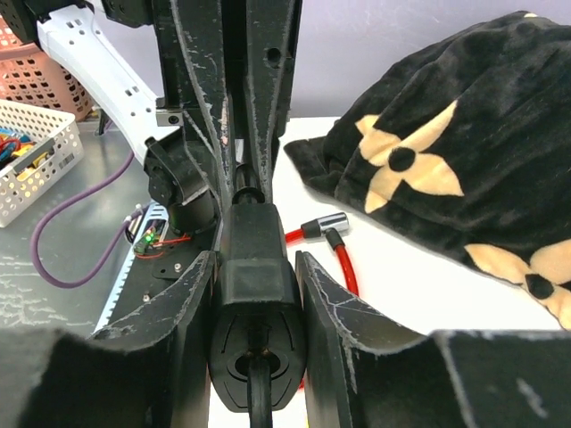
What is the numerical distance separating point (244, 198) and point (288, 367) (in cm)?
7.9

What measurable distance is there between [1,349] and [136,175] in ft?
2.14

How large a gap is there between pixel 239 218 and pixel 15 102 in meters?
0.73

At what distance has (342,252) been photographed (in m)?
0.48

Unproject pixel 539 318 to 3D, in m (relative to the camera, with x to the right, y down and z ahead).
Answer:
(0.268, 0.111, 0.420)

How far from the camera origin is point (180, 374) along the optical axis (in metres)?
0.08

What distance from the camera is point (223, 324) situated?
0.10 meters

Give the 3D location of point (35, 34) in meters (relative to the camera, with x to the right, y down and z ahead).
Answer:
(-0.287, -0.207, 0.423)

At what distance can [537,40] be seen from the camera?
1.413 feet

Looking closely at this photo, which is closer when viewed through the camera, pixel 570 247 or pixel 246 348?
pixel 246 348

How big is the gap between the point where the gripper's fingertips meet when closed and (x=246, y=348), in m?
0.05

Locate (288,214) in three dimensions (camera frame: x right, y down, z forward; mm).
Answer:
(4, 1, 550)

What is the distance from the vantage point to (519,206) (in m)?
0.39

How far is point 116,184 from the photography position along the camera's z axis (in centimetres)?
62.6

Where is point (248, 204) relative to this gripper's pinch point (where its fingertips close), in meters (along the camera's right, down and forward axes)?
(-0.004, -0.021, 0.003)

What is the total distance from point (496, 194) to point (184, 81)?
1.136 feet

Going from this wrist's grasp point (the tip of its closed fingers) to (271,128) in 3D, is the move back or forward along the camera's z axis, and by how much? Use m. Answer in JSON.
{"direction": "forward", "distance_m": 0.027}

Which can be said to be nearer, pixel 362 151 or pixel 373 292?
pixel 373 292

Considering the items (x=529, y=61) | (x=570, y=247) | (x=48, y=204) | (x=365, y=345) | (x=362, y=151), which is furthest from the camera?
(x=48, y=204)

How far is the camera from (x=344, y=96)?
2.414 ft

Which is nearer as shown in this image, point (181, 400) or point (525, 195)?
point (181, 400)

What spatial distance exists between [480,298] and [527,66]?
0.823ft

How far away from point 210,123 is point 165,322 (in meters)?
0.11

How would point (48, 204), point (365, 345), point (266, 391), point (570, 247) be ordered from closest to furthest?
point (365, 345) → point (266, 391) → point (570, 247) → point (48, 204)

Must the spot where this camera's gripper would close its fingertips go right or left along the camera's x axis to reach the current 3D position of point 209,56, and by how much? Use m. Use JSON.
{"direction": "left", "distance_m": 0.023}

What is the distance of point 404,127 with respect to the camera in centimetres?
45.6

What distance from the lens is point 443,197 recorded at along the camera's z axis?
1.442 ft
